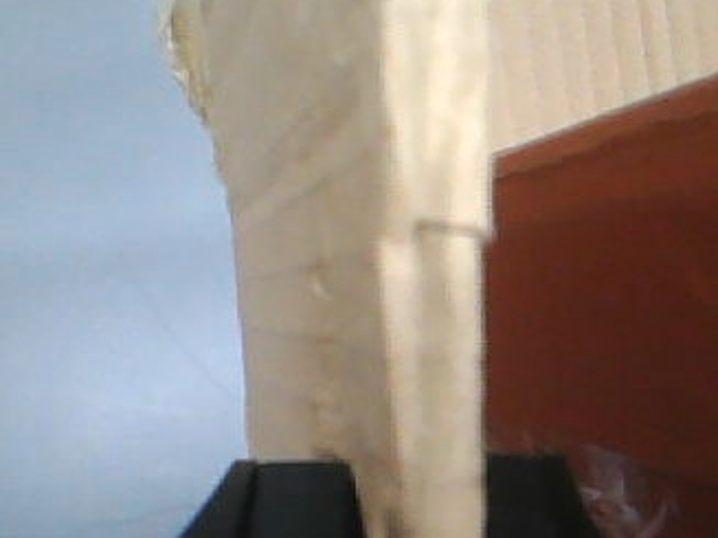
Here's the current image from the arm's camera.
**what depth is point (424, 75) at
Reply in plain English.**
It's roughly 9.1cm from the lens.

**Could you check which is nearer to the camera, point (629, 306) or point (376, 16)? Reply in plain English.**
It looks like point (376, 16) is nearer.

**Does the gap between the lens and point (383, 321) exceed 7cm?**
yes

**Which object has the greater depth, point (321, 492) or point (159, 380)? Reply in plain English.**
Point (159, 380) lies farther out.

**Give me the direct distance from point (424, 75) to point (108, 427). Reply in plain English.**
Somewhere around 121.7cm.

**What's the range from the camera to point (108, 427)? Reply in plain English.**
Depth: 125.7cm.

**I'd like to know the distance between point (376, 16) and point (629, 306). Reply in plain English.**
roughly 11.6cm

